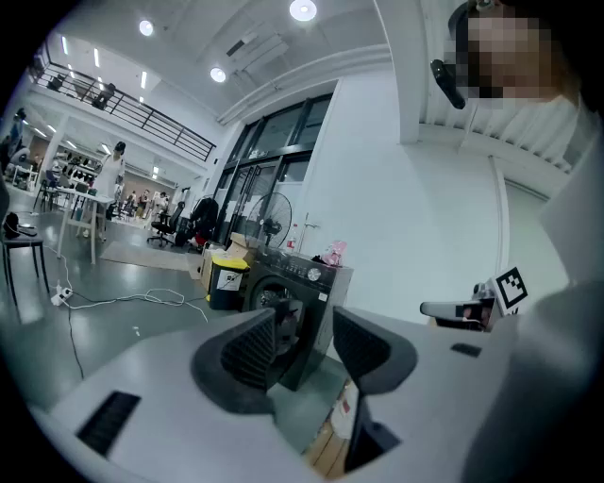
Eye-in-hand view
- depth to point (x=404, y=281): 102.3 centimetres
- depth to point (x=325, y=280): 69.4 centimetres
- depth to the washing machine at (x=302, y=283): 74.3 centimetres
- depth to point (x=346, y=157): 157.5 centimetres
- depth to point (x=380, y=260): 116.6 centimetres
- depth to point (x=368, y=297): 115.2 centimetres
